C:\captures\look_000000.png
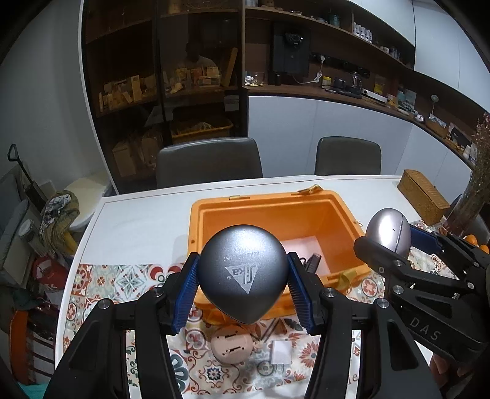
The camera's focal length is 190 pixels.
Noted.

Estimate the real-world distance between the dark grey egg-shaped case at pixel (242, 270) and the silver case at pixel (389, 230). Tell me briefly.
~11.9 centimetres
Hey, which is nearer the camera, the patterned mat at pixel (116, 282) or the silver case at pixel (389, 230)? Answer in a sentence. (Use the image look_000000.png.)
The silver case is closer.
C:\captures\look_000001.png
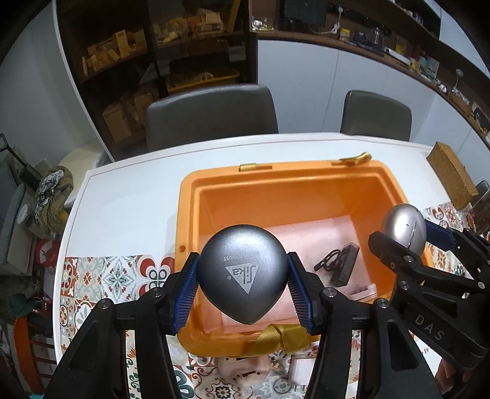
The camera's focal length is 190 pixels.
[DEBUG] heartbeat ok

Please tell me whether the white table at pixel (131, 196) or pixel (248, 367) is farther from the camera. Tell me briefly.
The white table at pixel (131, 196), by depth.
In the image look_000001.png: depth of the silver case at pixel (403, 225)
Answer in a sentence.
I'd estimate 10.6 centimetres.
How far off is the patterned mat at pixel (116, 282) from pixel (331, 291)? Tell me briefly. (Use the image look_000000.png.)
Straight line: 46.4 centimetres.
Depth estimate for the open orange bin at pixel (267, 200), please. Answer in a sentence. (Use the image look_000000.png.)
That's 35.0 centimetres.
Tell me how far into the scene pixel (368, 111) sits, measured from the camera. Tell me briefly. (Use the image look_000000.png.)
Approximately 92.6 centimetres.
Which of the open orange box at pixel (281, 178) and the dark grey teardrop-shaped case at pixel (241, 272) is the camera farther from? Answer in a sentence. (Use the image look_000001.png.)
The more distant is the open orange box.
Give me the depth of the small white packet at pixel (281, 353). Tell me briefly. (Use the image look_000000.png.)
24.7 centimetres, roughly.
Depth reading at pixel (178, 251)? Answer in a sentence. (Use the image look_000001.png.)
The camera is 16.5 centimetres from pixel (178, 251).
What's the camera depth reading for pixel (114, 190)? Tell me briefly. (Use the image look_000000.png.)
Depth: 109.9 centimetres.
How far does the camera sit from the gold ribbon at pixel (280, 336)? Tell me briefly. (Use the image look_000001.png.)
Looks like 11.6 centimetres.
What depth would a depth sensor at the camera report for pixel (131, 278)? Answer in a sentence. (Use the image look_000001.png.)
Its depth is about 28.6 centimetres.
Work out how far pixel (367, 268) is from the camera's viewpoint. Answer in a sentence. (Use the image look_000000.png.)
The camera is 23.2 centimetres from pixel (367, 268).
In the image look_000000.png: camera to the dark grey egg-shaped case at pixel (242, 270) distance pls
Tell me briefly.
Approximately 9.2 centimetres.
